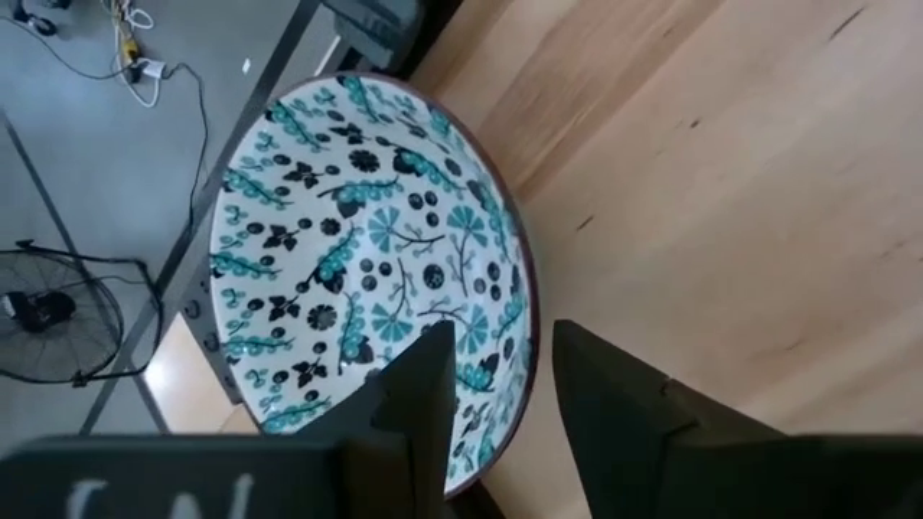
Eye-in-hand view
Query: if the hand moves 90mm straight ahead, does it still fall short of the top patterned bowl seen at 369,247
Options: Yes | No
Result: No
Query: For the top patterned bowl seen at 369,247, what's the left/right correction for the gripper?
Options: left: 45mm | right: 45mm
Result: left: 45mm
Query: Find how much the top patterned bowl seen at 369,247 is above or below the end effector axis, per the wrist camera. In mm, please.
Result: up: 4mm
